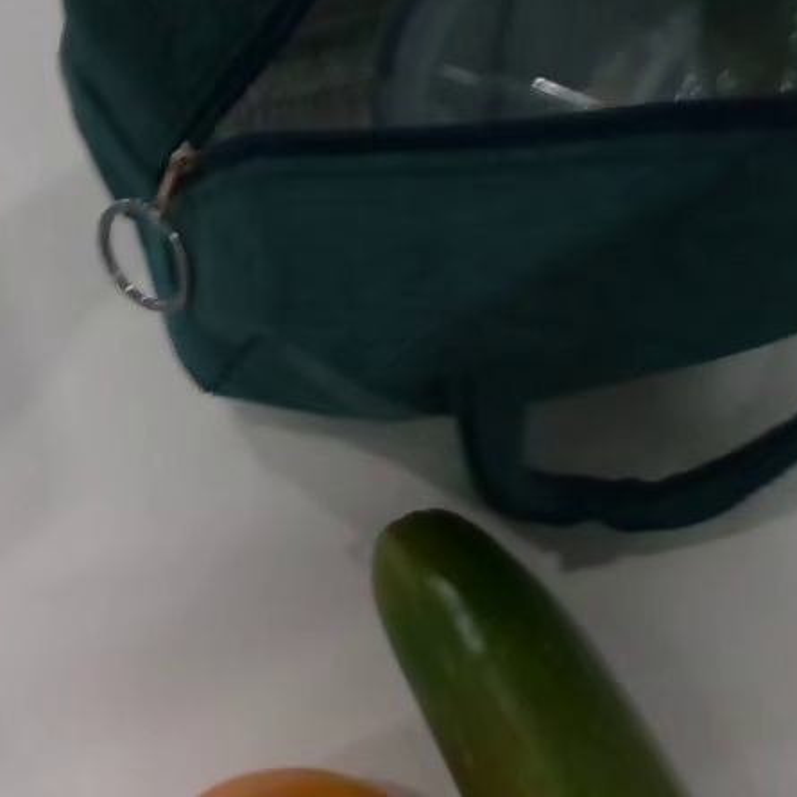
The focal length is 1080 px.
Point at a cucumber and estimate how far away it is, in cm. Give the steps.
Location: (504, 670)
Edges: (430, 729), (581, 632)
Size in pixels = sqrt((581 - 430)^2 + (729 - 632)^2) = 179 px
Physical size ≈ 4.4 cm
Distance from the camera = focal length * physical size / size in pixels = 1080 * 4.4 / 179 = 26.5 cm
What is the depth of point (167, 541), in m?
0.333
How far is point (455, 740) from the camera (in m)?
0.263
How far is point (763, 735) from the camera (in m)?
0.289
